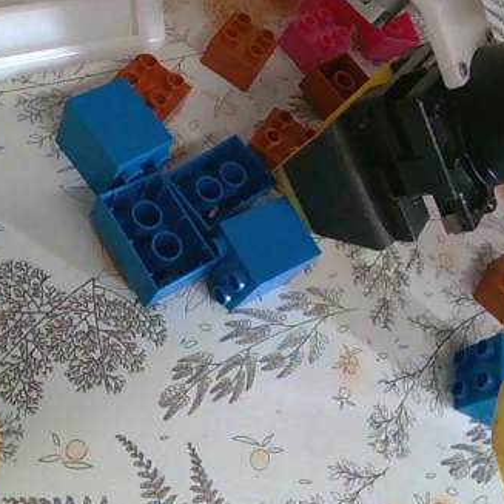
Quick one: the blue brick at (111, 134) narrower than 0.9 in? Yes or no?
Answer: no
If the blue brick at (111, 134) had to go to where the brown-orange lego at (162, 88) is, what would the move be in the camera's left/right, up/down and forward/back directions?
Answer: 0.7 in to the right / 1.1 in up / 1.6 in forward
